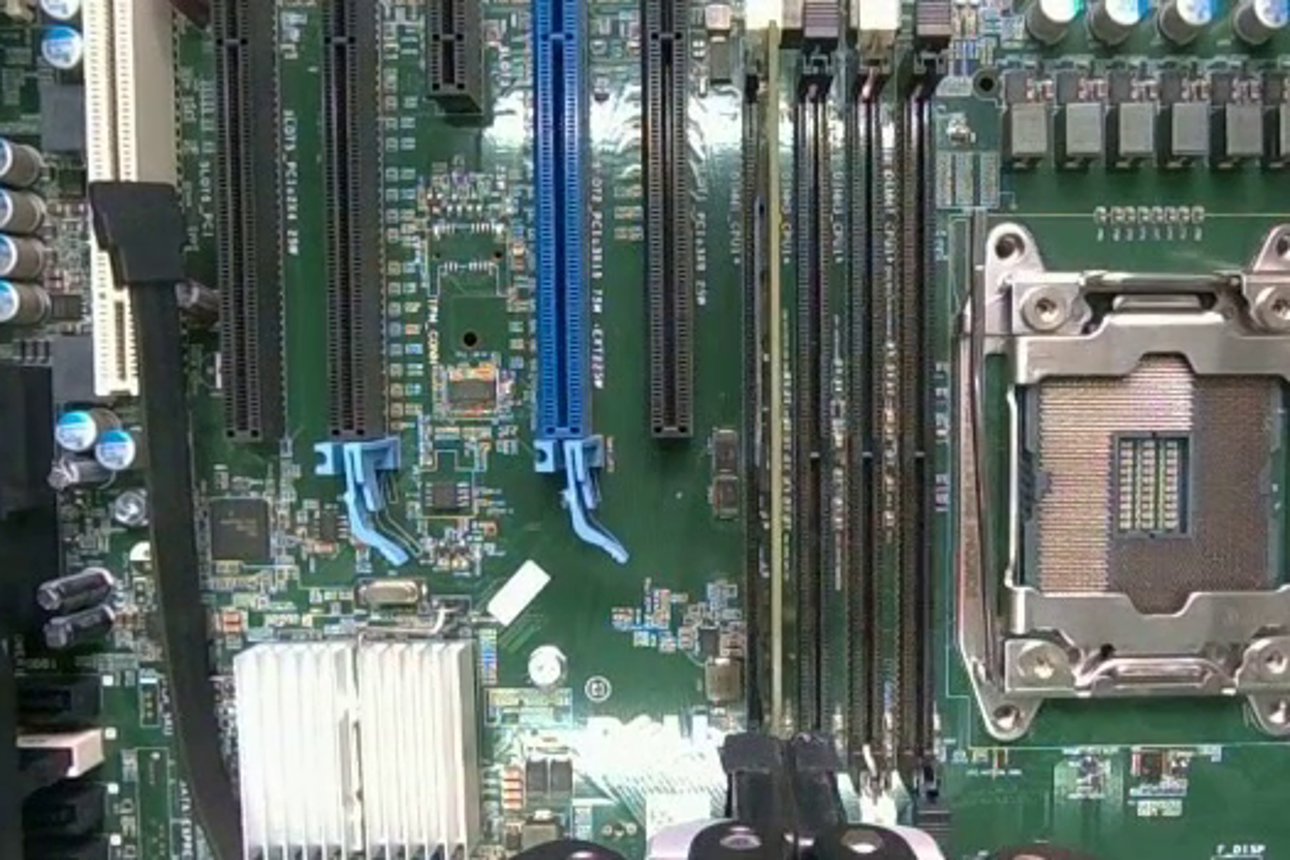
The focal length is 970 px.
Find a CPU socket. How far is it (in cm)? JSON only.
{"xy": [1148, 414], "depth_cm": 19.3}
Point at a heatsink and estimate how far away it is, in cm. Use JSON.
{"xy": [357, 733], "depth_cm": 18.9}
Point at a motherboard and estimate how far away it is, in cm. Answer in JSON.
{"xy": [760, 291], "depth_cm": 19.3}
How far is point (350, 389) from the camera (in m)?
0.189
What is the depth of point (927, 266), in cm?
19.2
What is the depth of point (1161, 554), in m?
0.194
